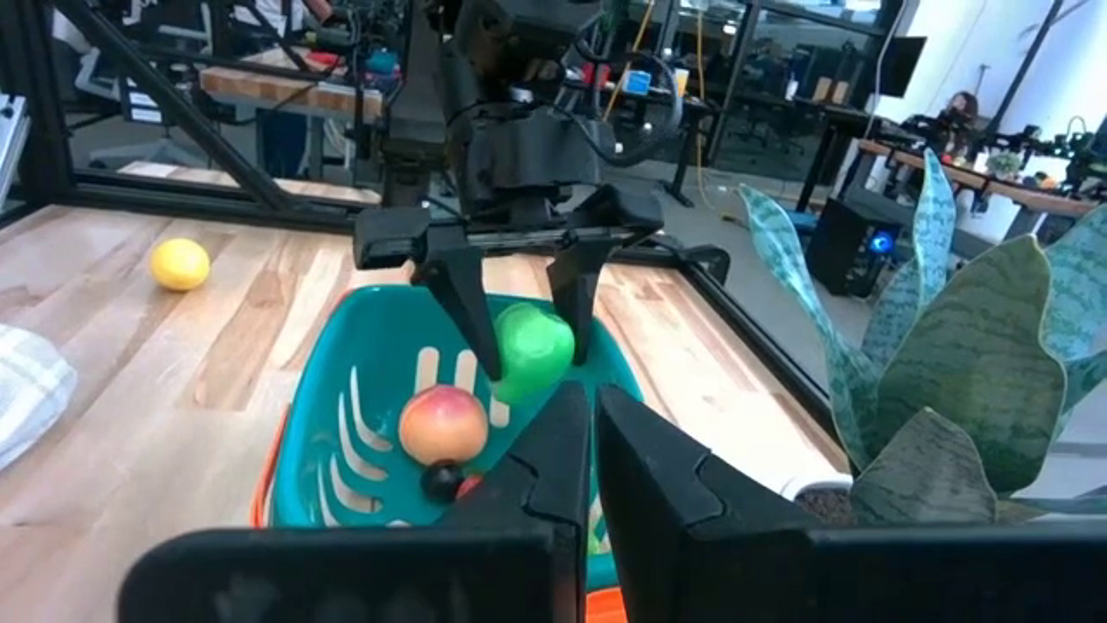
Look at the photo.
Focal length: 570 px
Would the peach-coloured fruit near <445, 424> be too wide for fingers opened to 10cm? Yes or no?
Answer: No
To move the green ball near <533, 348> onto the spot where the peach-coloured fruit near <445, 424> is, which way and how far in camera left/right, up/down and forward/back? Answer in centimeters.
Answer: 6.2cm left / 5.7cm down / 7.4cm forward
